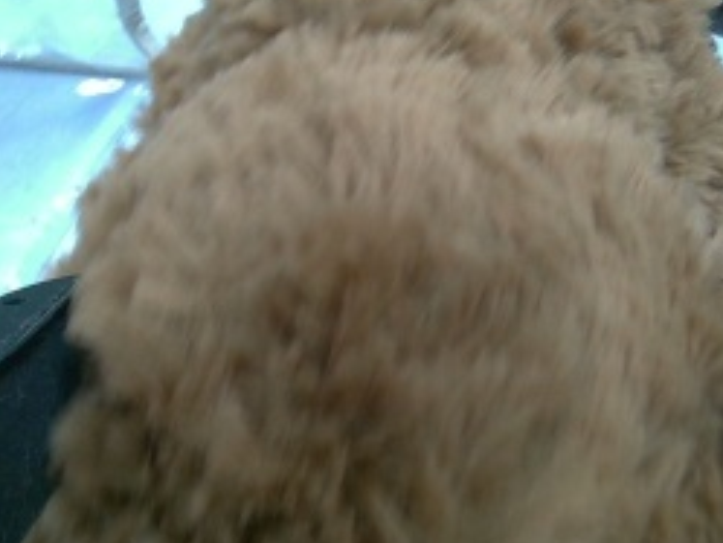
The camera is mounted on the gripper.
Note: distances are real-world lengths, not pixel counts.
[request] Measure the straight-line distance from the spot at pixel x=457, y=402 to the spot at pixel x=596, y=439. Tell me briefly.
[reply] Roughly 0.7in.
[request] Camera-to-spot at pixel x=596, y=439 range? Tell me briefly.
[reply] It's roughly 2.9in from the lens.
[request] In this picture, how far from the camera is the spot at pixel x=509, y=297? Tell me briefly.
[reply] Estimated at 3.0in.
